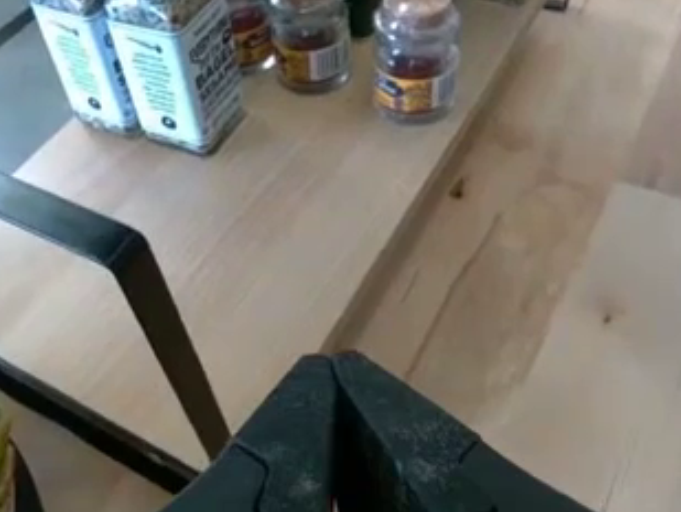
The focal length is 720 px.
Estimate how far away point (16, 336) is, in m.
0.308
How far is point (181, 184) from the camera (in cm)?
35.3
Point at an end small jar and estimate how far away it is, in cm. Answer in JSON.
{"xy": [415, 16], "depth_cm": 31.8}
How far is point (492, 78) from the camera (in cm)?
37.5
